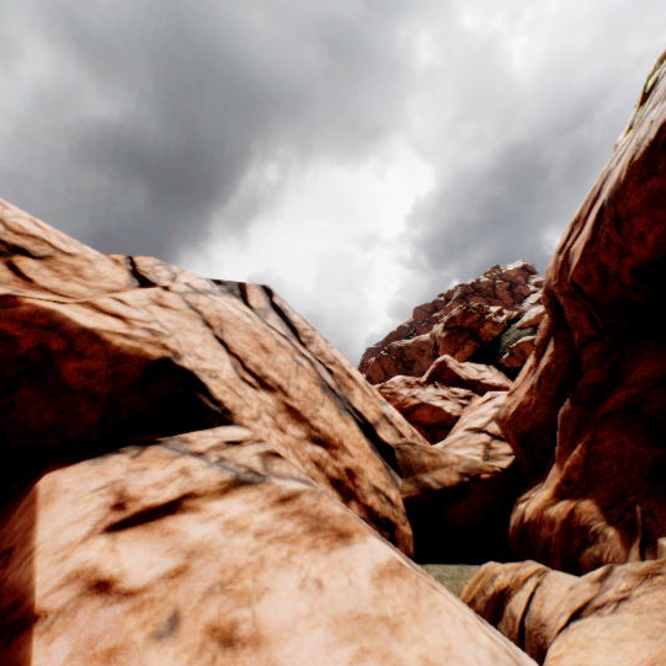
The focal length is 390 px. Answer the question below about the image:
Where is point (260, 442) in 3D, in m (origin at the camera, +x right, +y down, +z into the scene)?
(-1.41, 2.12, 7.49)

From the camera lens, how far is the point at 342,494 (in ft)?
35.7

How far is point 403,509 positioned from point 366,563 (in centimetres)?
853

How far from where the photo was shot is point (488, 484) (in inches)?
508

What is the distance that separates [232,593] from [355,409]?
10.7 meters

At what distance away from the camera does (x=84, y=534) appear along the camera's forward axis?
4.91 meters

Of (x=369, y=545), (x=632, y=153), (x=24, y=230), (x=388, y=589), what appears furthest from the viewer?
(x=24, y=230)

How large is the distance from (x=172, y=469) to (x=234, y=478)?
107cm

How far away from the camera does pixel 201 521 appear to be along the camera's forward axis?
5.31 meters

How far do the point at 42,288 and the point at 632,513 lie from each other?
13.3m

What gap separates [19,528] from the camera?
17.2ft

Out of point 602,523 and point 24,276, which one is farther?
point 24,276

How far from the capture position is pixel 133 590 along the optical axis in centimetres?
420

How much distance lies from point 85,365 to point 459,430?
19.5 meters

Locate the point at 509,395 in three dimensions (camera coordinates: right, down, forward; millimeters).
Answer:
(6496, 2363, 14842)

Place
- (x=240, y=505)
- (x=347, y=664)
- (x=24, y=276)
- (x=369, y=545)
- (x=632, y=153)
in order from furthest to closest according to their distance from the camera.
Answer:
(x=24, y=276) → (x=632, y=153) → (x=240, y=505) → (x=369, y=545) → (x=347, y=664)

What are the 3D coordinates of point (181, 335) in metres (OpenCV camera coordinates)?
(-3.80, 0.08, 9.70)

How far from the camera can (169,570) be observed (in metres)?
4.49

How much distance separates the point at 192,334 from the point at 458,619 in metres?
8.40

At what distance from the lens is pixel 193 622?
3915mm

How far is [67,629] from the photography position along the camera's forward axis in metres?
3.79

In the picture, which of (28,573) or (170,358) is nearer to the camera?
(28,573)

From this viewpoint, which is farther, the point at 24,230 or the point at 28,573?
the point at 24,230
